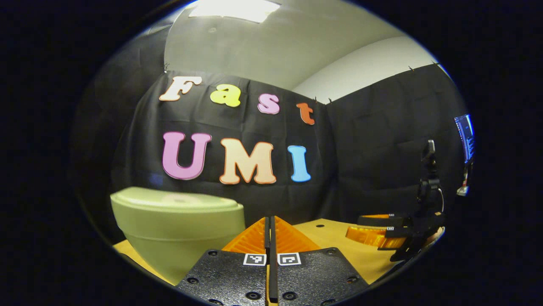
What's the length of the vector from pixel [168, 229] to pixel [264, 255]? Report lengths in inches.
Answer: 4.4 inches
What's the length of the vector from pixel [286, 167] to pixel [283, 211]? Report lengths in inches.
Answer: 13.2 inches
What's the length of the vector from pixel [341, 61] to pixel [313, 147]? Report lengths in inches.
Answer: 63.3 inches
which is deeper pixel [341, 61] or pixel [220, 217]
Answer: Pixel [341, 61]
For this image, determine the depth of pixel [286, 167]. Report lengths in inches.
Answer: 35.3 inches
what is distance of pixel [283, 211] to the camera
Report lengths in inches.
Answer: 31.4 inches
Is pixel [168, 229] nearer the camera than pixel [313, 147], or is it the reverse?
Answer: Pixel [168, 229]
